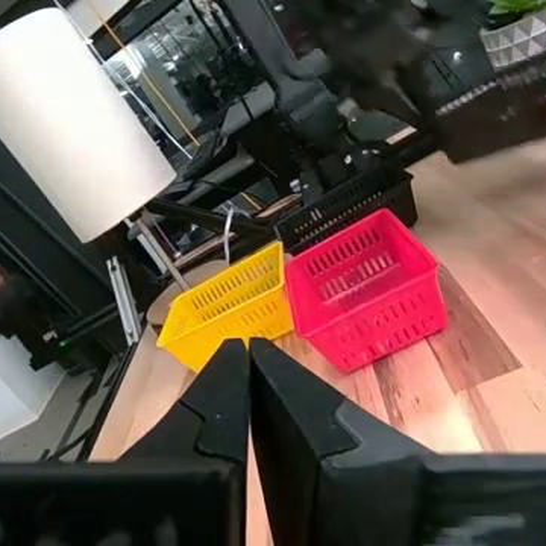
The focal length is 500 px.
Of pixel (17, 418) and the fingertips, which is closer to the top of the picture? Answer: the fingertips
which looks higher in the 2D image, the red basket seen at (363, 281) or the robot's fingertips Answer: the red basket seen at (363, 281)
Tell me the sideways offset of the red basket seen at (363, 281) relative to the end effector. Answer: 14.9 centimeters to the right
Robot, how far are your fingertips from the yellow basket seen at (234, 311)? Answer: about 37.6 centimeters
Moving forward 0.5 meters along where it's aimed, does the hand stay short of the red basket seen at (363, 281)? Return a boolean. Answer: false
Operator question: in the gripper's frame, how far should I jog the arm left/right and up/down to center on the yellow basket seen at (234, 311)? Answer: 2.0 centimeters to the right; 14.9 centimeters down
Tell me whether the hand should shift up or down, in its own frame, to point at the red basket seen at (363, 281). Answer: down
